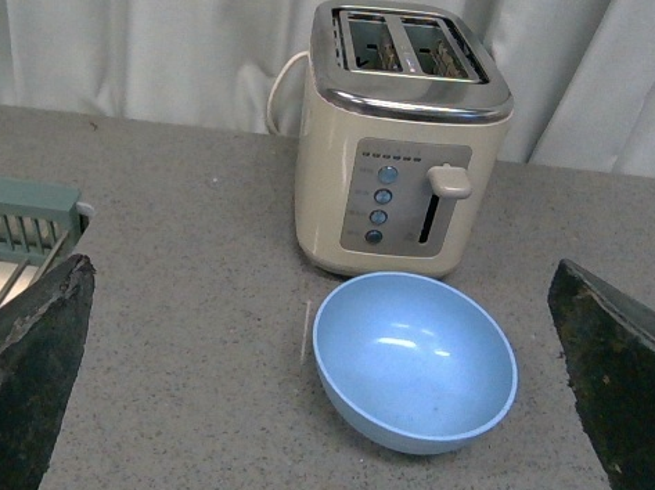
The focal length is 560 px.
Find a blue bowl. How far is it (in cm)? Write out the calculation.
Pixel: (414, 357)
Opposite edges: (357, 277), (467, 443)
Apparent size = sqrt((467 - 357)^2 + (443 - 277)^2) = 199 px
Real size ≈ 13.5 cm
Distance = focal length * real size / apparent size = 560 * 13.5 / 199 = 38.0 cm
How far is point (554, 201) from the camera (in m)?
0.619
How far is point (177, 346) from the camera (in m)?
0.418
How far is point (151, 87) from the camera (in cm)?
68.3
